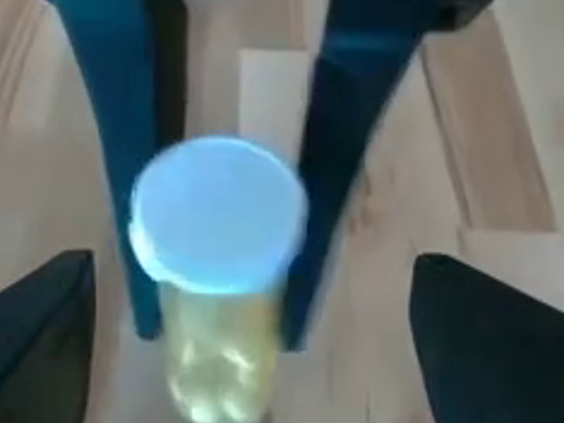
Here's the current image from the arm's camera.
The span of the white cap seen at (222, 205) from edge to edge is 2.5 cm.
